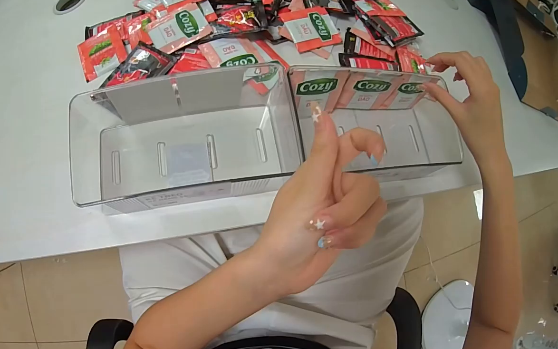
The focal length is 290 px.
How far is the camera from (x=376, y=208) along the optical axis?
0.18 m

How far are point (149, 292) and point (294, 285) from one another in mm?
335

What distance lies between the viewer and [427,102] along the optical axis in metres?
0.39

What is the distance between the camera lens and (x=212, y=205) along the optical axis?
0.29 metres

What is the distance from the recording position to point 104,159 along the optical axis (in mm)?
283

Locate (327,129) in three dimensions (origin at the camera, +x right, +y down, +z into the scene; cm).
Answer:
(3.0, -2.7, 17.4)

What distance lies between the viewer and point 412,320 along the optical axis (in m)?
0.45

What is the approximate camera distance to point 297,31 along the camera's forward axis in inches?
14.29

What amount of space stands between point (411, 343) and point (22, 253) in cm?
63.5

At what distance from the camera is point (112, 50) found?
317 mm

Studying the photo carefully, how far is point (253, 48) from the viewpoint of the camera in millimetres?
348

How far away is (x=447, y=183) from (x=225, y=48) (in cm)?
34.4

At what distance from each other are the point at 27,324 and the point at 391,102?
1.43 m

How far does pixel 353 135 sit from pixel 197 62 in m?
0.23

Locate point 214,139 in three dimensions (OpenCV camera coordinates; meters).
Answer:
(-0.069, -0.039, 0.312)

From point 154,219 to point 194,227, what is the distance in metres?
0.04

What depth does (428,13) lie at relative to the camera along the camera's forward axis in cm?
50.9

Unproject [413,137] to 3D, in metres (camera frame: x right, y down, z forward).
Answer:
(0.183, -0.054, 0.365)

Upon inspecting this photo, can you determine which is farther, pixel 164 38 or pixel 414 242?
pixel 414 242
